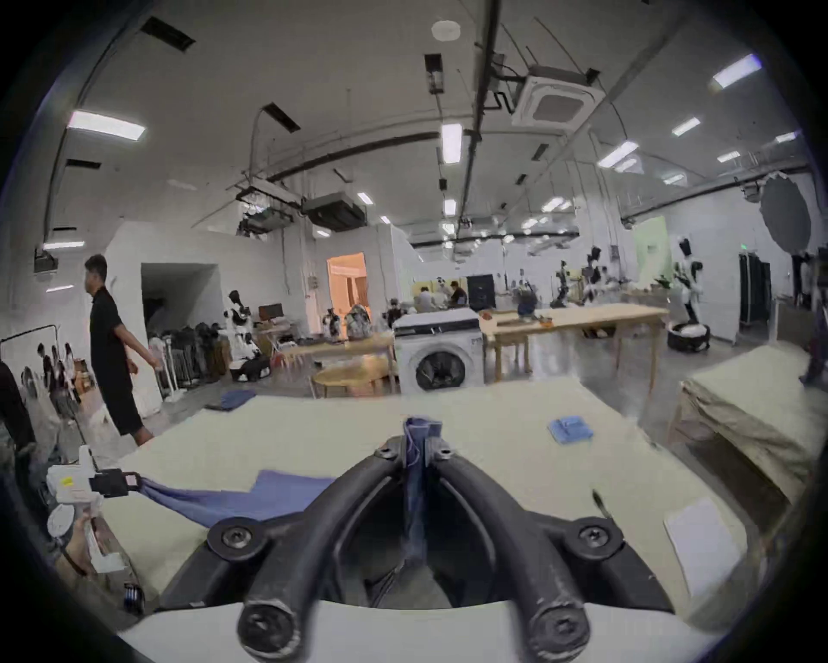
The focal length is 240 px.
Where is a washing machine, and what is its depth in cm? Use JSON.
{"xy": [438, 346], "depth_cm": 163.0}
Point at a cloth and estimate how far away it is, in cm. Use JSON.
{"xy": [567, 429], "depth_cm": 63.1}
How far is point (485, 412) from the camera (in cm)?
89.7
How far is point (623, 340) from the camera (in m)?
3.05
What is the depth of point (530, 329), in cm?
153.5
